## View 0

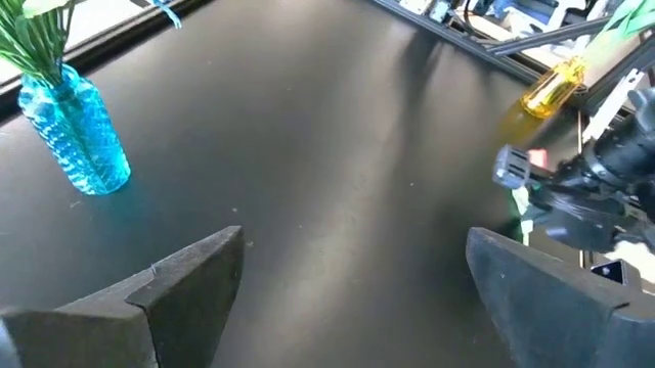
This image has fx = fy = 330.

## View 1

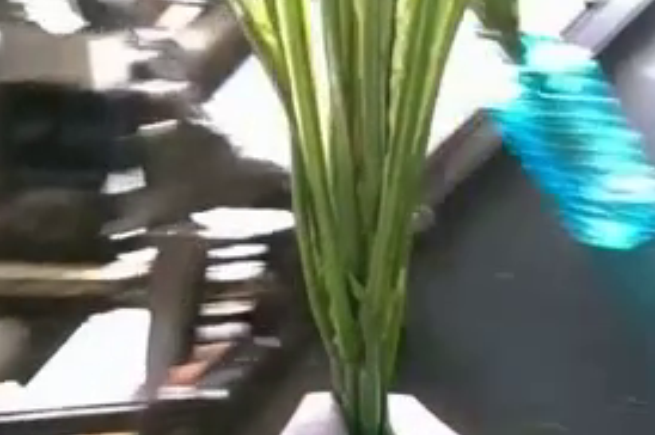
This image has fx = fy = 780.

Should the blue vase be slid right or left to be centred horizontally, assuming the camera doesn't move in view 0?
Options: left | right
right
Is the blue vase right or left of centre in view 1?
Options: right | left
right
